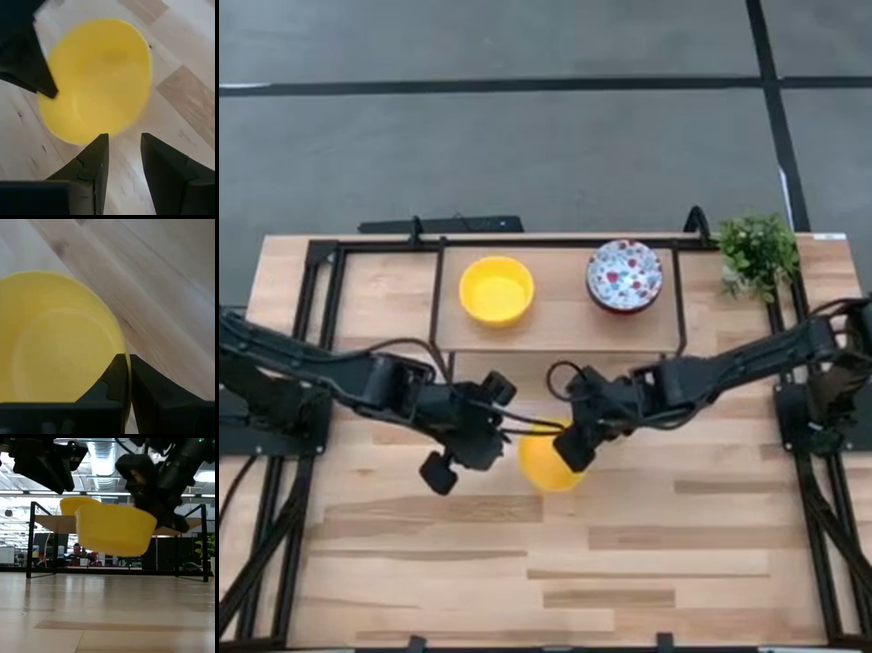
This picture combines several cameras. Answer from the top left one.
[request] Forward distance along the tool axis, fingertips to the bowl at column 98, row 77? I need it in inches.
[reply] 4.7
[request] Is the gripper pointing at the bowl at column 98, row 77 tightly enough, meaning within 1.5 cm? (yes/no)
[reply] No
